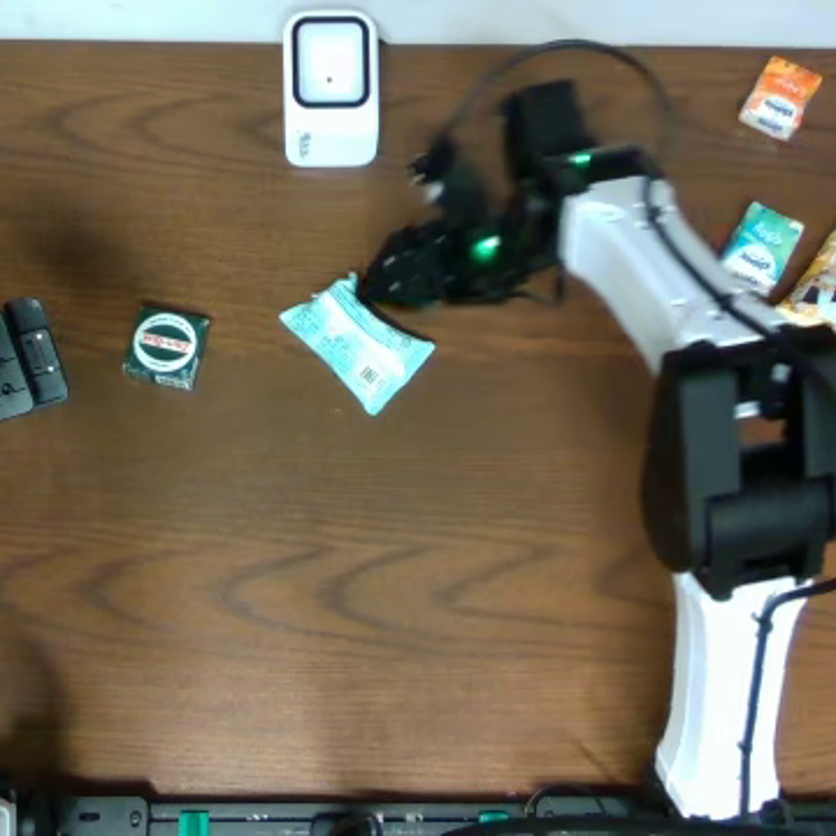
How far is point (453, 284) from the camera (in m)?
0.832
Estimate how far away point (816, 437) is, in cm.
54.1
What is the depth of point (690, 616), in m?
0.617
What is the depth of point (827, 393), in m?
0.535
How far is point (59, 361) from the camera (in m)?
0.653
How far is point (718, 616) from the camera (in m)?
0.583
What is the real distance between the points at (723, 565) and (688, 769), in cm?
18.3
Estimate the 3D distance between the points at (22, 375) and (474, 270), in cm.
37.4
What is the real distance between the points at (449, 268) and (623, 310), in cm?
20.9
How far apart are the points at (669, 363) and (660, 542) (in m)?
0.114
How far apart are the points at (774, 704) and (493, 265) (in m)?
0.369
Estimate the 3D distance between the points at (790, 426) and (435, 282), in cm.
31.2
